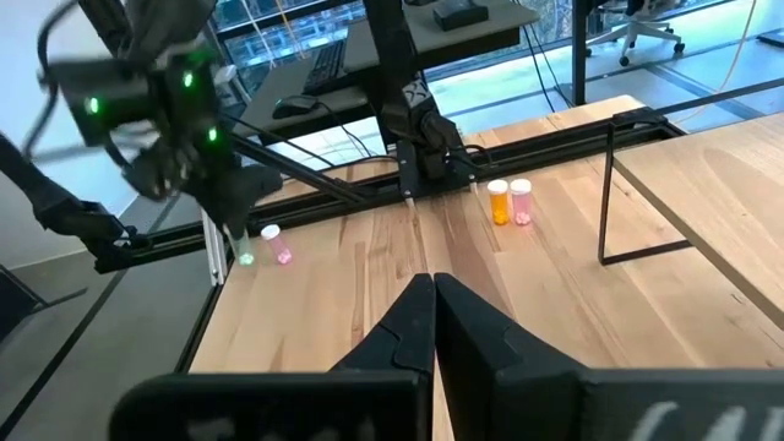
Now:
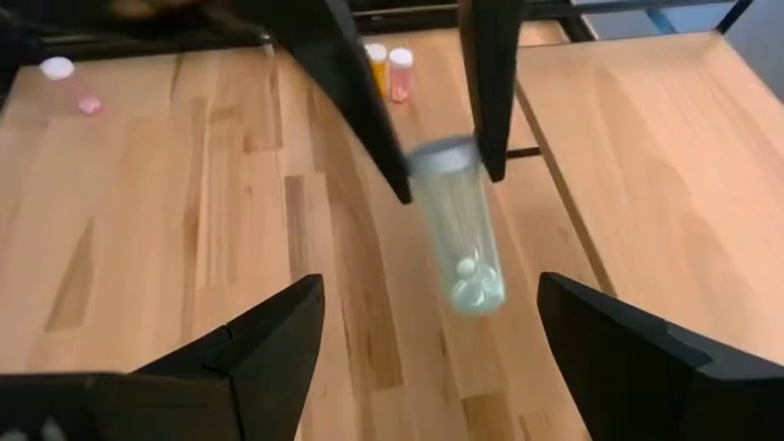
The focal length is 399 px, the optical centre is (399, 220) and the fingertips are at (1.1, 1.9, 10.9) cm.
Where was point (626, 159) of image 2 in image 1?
[765, 211]
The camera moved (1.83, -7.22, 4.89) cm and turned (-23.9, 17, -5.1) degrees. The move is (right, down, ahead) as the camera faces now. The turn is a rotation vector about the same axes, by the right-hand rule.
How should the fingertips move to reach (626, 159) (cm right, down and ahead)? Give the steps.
In image 1: (765, 211)
Lens distortion: small
With the camera's turn undone = (765, 211) rotated by (23.9, -17, 5.1) degrees = (613, 77)
Shift in y = 77 − 159 = -82 px
Pixels from centre = 77 − 220 = -143 px
Depth = (focal length × move down − pixels from centre × move ahead) / shift = (399 × (-7.22) − (-143) × 4.89) / (-82) = (-2880.78 − (-699.27)) / (-82) = -2181.51 / (-82) = 26.6 cm
Right of the camera = (x − centre x) × depth / focal length = (626 − 399) × 26.6 / 399 = 15.1 cm
Down from the camera = (y − centre y) × depth / focal length = (159 − 220) × 26.6 / 399 = -4.1 cm
From the fingertips = (right, down, depth) − fingertips = (15.1, -4.1, 26.6) − (1.1, 1.9, 10.9) = (14.0, -6.0, 15.7) cm
If I closed now, would that point be between the fingertips? no
